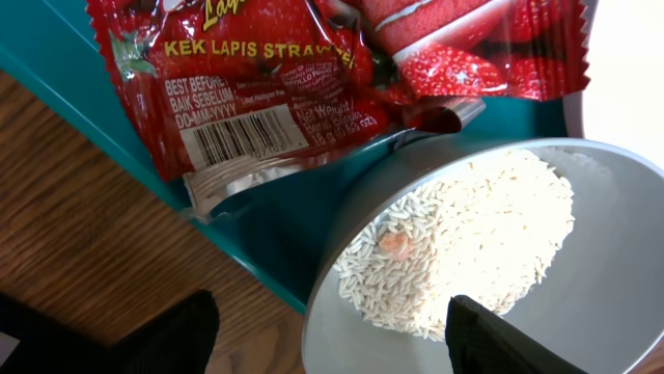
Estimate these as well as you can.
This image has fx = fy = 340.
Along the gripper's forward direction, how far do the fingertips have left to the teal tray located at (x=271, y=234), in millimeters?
38 millimeters
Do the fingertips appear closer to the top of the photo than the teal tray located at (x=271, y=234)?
no
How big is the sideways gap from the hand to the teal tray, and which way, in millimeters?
23 millimeters to the left
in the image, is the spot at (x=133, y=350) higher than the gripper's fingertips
no
